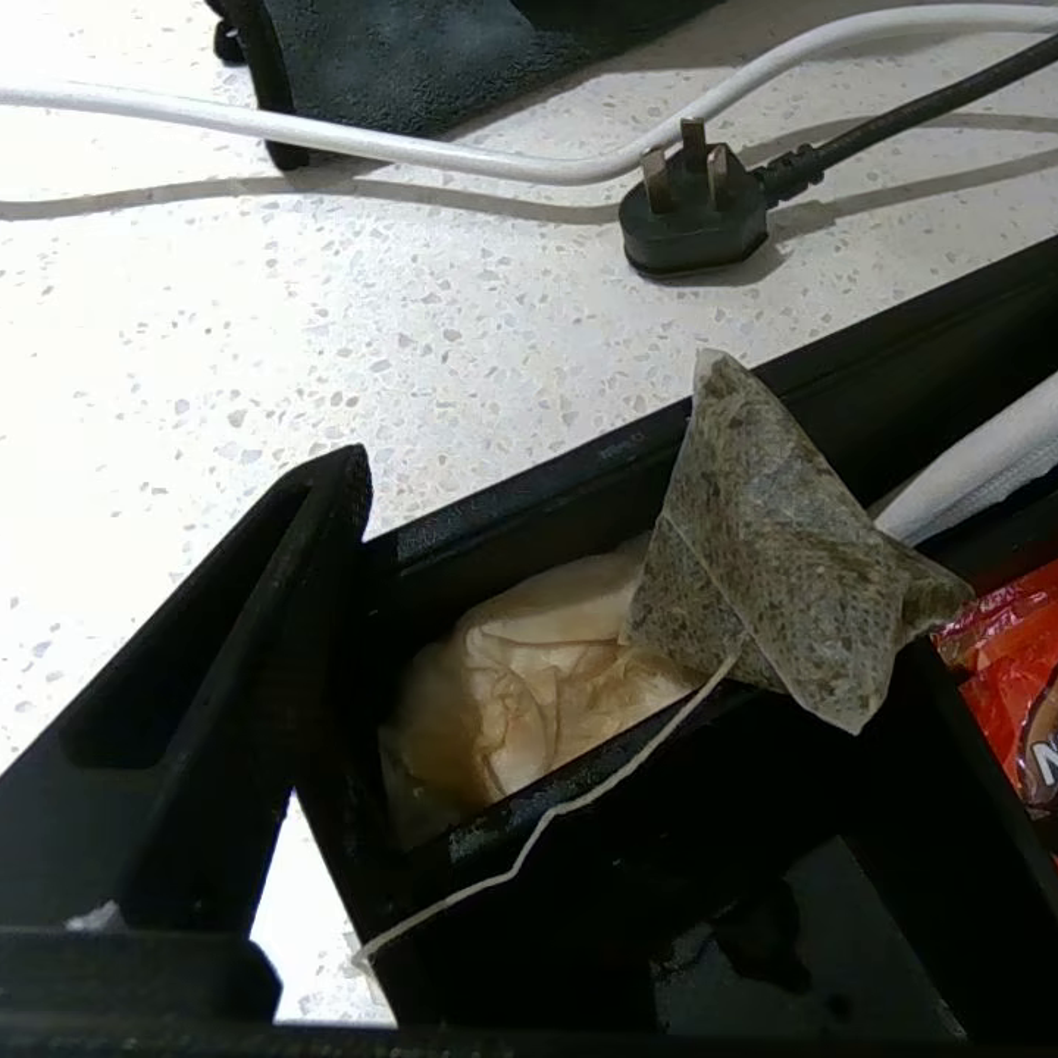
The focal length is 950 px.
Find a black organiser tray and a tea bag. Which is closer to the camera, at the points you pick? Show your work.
Black organiser tray: pixel (115, 835), depth ≈ 6.9 cm
Tea bag: pixel (775, 575), depth ≈ 11.4 cm
Comparison: 6.9 < 11.4
Closer: black organiser tray
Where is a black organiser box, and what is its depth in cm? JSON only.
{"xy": [801, 894], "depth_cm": 18.4}
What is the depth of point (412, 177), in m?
0.27
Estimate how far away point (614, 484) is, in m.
0.13
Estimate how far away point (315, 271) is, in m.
0.25
